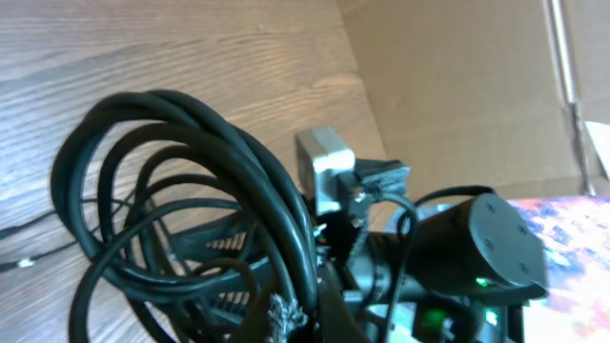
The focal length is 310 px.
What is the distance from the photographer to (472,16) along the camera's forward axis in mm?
690

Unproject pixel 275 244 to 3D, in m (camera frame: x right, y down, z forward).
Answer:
(-0.008, 0.020, 0.084)

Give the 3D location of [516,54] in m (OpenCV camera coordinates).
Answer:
(0.463, -0.259, 0.676)

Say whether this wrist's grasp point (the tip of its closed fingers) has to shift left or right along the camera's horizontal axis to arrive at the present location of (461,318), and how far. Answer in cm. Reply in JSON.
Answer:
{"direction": "right", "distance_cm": 11.8}

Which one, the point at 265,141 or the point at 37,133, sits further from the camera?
the point at 265,141

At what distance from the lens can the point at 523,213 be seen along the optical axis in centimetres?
81.3

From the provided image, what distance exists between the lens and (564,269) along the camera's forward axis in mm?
808

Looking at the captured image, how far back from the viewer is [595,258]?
29.98 inches

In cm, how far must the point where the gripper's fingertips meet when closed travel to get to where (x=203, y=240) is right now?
13.0

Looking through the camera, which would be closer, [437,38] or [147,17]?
[147,17]

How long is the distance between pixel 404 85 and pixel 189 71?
584 mm

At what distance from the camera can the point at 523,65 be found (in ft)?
2.219

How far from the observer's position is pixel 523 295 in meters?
0.195

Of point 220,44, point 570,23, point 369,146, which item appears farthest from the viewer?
point 369,146

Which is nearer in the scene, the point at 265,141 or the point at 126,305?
the point at 126,305

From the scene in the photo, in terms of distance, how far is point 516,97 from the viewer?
710 mm

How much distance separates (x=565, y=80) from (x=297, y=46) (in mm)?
574

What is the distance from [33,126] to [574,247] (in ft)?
3.574

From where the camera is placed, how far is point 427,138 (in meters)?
0.856

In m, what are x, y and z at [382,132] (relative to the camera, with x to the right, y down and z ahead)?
(0.228, -0.116, 0.919)

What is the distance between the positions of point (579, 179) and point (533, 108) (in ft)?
0.653

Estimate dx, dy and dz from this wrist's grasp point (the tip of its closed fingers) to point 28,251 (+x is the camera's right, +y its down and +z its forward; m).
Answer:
(-0.262, 0.041, 0.196)

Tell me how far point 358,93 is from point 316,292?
0.831 meters

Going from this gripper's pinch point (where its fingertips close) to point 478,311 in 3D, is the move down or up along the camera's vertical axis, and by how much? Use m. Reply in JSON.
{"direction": "down", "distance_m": 0.069}

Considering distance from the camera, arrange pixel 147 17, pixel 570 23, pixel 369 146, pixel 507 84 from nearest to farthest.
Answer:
pixel 147 17, pixel 570 23, pixel 507 84, pixel 369 146

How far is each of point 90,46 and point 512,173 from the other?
894mm

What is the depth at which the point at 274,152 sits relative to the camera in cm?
57.0
